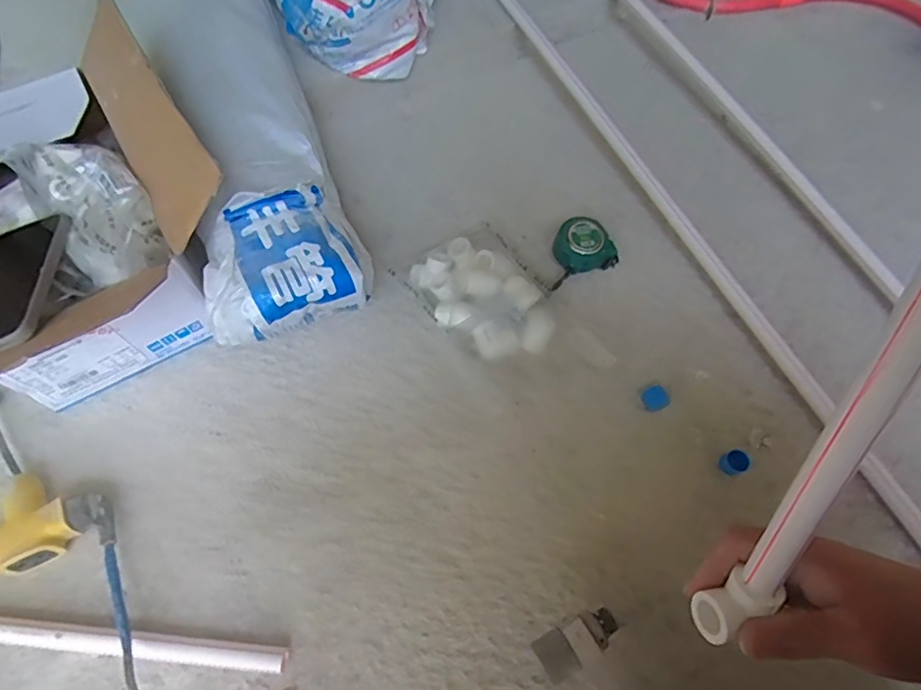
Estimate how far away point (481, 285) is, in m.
0.626
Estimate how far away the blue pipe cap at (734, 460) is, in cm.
56.4
